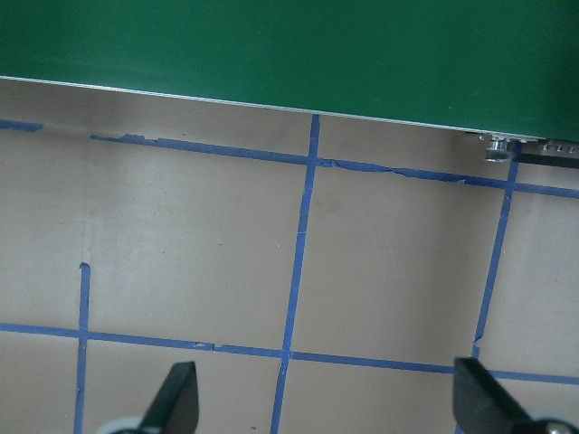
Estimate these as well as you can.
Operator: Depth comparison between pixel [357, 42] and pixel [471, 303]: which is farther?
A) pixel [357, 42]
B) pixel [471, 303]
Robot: B)
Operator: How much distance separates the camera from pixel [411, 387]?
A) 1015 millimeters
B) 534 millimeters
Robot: B)
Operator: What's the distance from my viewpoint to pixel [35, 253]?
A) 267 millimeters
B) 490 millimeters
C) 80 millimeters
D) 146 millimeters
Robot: B)
